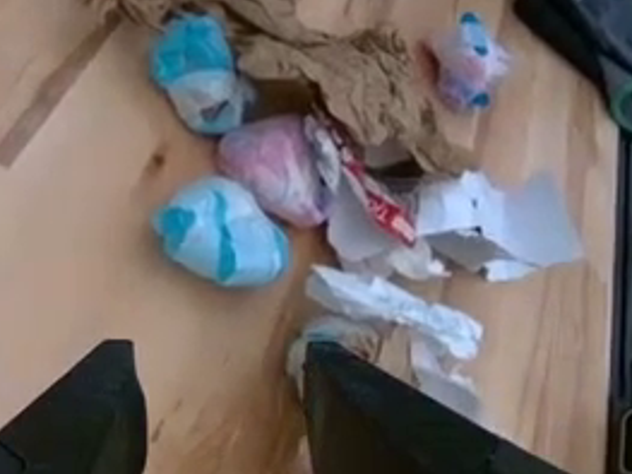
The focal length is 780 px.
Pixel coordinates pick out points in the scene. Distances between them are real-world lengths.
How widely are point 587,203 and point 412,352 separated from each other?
0.960 ft

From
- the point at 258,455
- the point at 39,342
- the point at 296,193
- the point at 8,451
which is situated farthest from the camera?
the point at 296,193

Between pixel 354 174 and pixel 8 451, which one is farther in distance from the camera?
pixel 354 174

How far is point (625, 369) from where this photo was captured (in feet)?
1.736

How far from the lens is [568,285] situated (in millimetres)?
527

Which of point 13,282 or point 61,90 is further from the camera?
point 61,90

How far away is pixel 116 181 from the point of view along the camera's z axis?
0.321m

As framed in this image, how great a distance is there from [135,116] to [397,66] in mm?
155

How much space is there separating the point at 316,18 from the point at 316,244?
0.500 ft

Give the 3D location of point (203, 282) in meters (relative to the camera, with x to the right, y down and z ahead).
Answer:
(-0.049, 0.020, 0.332)

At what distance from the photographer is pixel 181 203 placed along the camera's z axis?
313 millimetres

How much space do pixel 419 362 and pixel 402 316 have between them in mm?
25

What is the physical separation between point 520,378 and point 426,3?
25.8 cm

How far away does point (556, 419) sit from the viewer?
0.463 metres

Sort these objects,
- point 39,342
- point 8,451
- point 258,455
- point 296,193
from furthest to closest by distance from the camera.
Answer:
point 296,193 → point 258,455 → point 39,342 → point 8,451

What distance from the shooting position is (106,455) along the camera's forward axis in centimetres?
7.4

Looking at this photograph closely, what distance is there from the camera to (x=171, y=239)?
31.0cm

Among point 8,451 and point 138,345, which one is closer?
point 8,451

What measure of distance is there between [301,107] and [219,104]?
0.044 m

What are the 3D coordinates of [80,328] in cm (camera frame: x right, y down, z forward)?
(-8.9, 3.5, 28.4)

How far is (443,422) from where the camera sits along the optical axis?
8.2 cm

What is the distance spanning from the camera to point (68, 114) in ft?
1.043

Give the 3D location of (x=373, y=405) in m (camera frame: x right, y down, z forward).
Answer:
(0.006, 0.018, 0.085)
